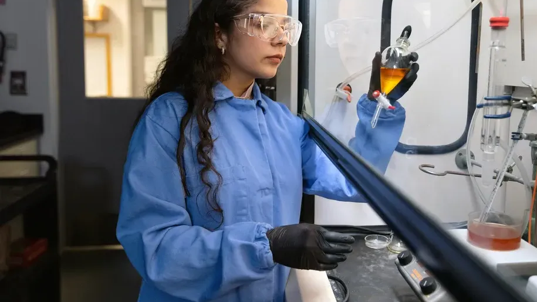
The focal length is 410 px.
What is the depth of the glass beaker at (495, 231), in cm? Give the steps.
Edge pixels: (467, 231), (522, 231)
Actual span: about 9.6 cm
Span in the image = 522 - 467 = 55 px
Depth = focal length * actual span / span in the image = 410 * 9.6 / 55 = 71.6 cm
